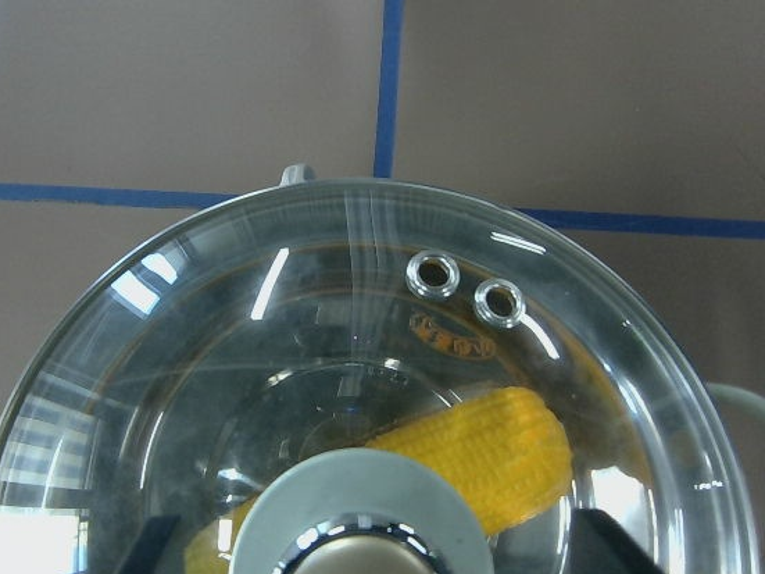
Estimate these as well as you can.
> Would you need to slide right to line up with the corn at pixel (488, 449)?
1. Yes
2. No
1. Yes
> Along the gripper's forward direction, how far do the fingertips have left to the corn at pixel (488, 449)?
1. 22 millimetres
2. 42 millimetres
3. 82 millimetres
3. 82 millimetres
